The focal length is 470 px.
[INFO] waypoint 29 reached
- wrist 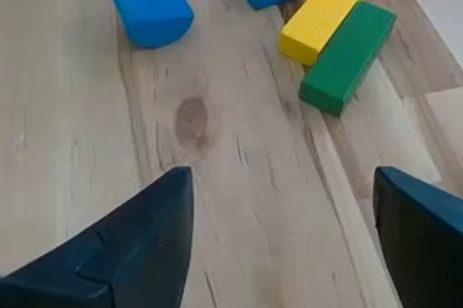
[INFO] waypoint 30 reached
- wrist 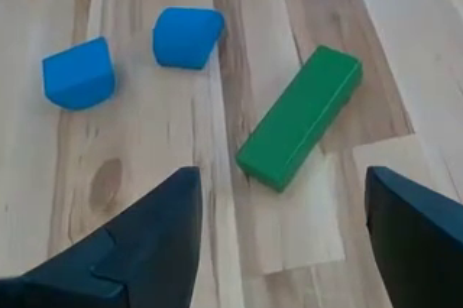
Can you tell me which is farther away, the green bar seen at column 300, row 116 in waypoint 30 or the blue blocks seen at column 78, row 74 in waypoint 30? The blue blocks.
